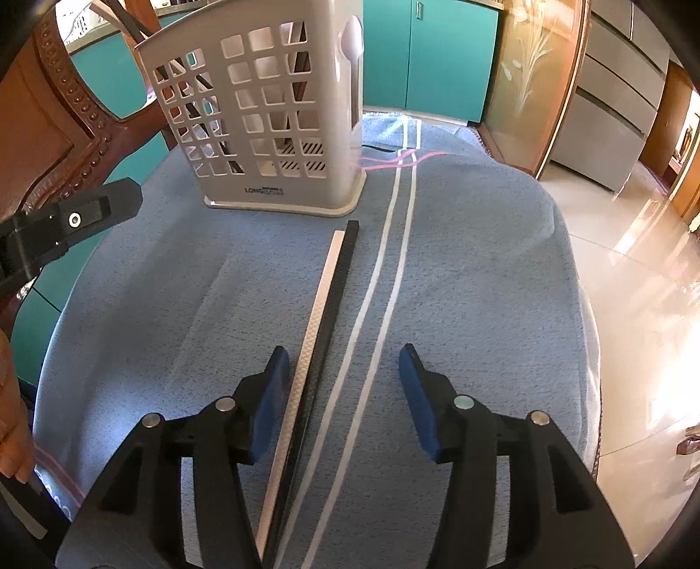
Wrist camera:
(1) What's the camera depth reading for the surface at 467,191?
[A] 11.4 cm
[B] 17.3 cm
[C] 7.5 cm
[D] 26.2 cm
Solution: [B] 17.3 cm
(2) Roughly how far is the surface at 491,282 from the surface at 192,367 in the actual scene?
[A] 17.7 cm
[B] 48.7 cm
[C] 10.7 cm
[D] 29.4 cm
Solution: [A] 17.7 cm
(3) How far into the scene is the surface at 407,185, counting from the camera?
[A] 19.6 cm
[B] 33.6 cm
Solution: [A] 19.6 cm
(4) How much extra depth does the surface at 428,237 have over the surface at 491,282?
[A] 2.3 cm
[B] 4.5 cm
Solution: [A] 2.3 cm
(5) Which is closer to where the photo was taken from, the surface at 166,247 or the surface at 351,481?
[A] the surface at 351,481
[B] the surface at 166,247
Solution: [A] the surface at 351,481
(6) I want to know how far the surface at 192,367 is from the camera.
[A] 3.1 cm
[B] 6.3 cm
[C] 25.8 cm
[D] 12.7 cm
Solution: [D] 12.7 cm
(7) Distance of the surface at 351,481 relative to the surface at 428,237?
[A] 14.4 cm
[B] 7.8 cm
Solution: [A] 14.4 cm
